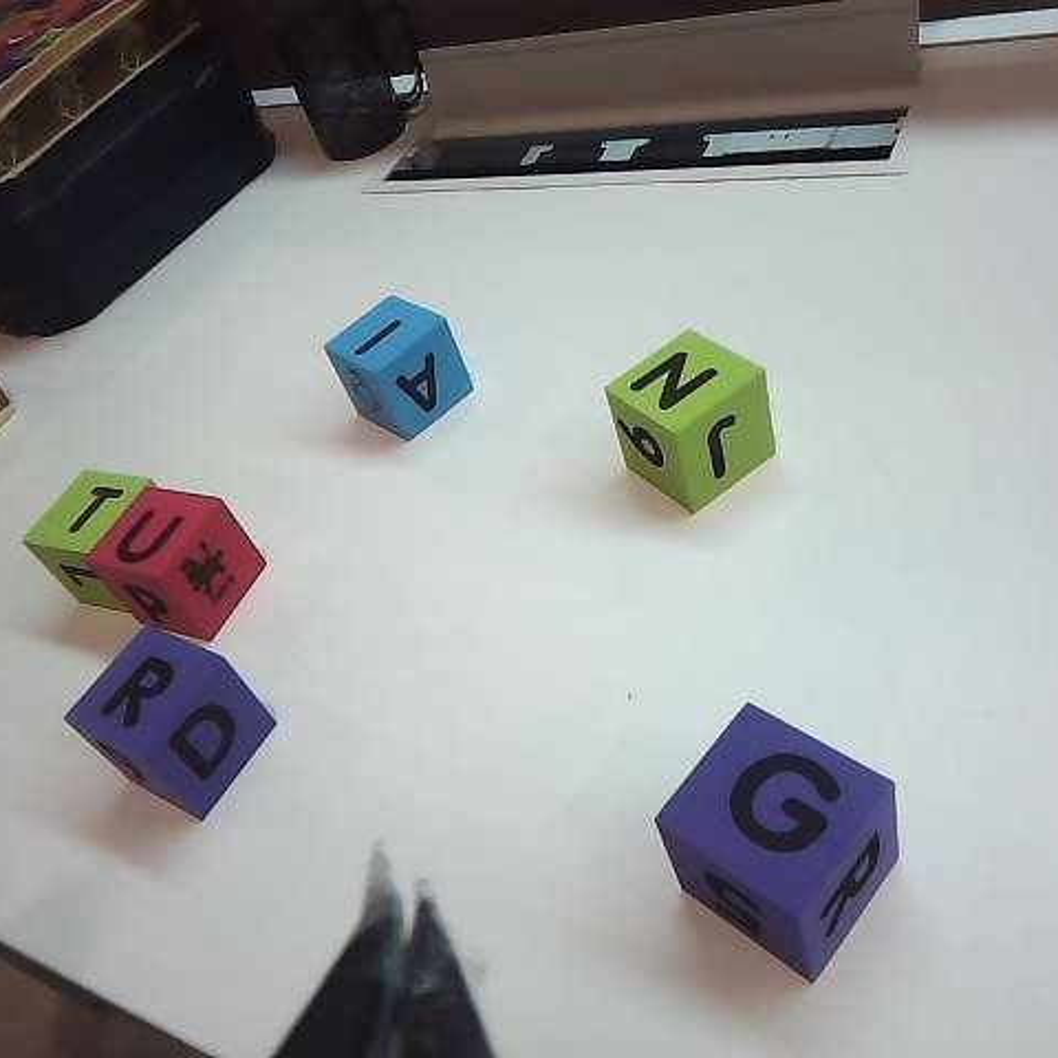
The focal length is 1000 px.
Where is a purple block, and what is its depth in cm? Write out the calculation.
Pixel: (776, 827)
Opposite edges: (693, 772), (871, 894)
Span in the image = √((871 − 693)² + (894 − 772)²) = 216 px
Physical span ≈ 6.6 cm
Distance from the camera = focal length × physical span ÷ span in the image = 1000 × 6.6 ÷ 216 = 30.6 cm
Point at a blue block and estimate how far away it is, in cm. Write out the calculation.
Pixel: (400, 364)
Opposite edges: (363, 315), (440, 417)
Span in the image = √((440 − 363)² + (417 − 315)²) = 128 px
Physical span ≈ 7.0 cm
Distance from the camera = focal length × physical span ÷ span in the image = 1000 × 7.0 ÷ 128 = 54.7 cm
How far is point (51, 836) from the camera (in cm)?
43.7
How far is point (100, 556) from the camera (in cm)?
47.8
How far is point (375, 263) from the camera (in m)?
0.70
